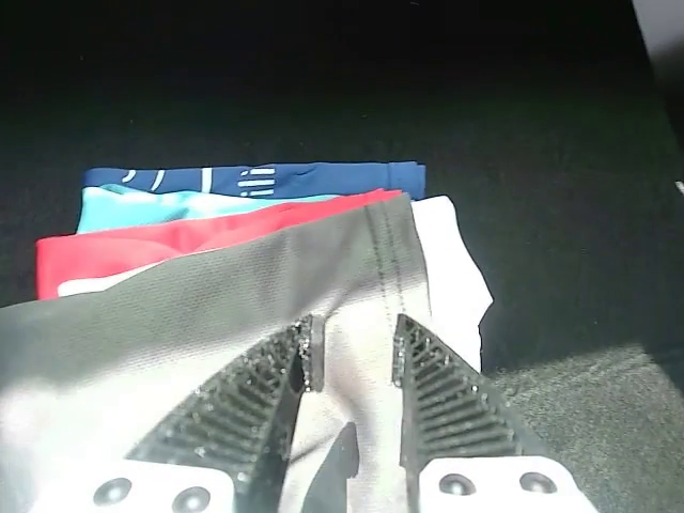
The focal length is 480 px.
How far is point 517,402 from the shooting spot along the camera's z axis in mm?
308

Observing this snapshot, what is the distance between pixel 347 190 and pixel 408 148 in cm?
7.1

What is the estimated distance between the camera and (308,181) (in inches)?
11.10

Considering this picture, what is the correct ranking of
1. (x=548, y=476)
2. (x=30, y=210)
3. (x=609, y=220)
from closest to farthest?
(x=548, y=476), (x=30, y=210), (x=609, y=220)

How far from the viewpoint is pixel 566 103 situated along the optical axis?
1.235 feet

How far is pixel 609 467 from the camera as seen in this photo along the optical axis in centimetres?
31.2

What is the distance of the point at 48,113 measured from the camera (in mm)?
274

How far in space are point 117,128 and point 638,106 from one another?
389 millimetres

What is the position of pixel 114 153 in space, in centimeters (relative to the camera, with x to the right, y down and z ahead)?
(-12.7, -5.5, 27.8)

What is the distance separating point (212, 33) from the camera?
1.036ft

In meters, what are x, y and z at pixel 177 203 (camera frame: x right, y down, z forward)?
(-0.081, -0.024, 0.248)

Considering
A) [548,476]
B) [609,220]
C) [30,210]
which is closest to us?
[548,476]

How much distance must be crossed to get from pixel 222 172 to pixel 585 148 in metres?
0.272

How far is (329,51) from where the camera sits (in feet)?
1.105

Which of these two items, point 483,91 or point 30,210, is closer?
point 30,210

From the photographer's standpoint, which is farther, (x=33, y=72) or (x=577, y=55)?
(x=577, y=55)

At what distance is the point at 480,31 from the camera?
373 millimetres

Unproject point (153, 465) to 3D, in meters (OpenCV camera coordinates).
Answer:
(-0.027, 0.031, 0.071)

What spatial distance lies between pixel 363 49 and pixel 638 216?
238 millimetres

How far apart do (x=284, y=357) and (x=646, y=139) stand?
0.398 metres

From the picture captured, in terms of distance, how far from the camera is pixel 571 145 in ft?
1.203

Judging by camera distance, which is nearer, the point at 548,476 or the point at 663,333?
the point at 548,476

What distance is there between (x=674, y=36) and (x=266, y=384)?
0.504 m
